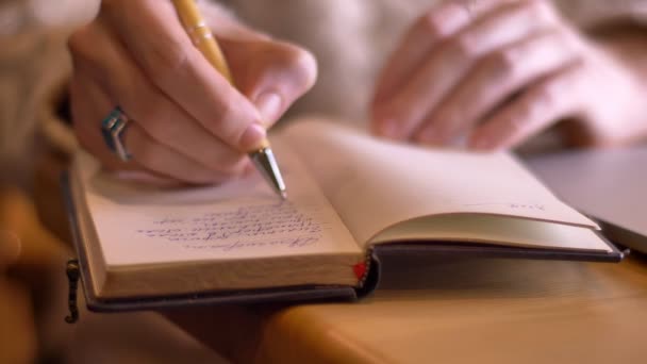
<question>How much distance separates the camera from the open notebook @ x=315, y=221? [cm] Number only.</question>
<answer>38.2</answer>
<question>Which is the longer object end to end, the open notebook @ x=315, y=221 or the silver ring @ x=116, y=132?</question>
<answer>open notebook</answer>
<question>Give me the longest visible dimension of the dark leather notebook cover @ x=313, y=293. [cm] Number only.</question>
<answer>18.6</answer>
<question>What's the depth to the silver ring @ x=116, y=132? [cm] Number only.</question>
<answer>42.2</answer>
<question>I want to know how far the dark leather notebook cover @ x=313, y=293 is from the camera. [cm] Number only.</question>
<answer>35.0</answer>
